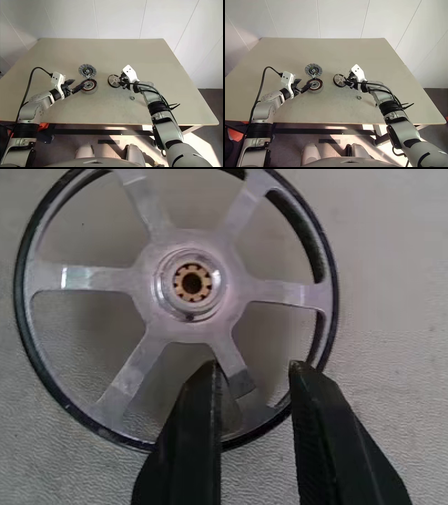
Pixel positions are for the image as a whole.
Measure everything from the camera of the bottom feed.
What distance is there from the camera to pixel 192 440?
73mm

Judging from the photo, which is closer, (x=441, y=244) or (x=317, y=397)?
(x=317, y=397)

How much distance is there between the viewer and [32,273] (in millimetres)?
95

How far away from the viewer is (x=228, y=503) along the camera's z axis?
11.0cm

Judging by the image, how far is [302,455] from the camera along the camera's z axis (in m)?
0.084

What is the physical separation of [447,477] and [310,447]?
2.54 inches

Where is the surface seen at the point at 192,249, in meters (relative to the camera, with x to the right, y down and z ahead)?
(-0.007, -0.020, 0.098)

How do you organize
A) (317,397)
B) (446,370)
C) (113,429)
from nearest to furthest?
1. (317,397)
2. (113,429)
3. (446,370)

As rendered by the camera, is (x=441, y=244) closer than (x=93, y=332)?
No

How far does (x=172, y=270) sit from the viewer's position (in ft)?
0.319

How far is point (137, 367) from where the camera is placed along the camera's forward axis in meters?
0.096

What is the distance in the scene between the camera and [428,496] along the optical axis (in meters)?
0.119

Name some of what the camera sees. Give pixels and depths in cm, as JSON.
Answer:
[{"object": "spoked rotor", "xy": [180, 283], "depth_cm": 9.7}]

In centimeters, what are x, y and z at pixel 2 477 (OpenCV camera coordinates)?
(-5.4, 3.4, 10.6)

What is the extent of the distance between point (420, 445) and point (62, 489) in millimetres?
95

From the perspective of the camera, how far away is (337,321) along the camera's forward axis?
0.364 feet

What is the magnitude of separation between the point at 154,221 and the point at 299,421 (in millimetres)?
54

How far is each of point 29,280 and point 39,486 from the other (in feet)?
0.164
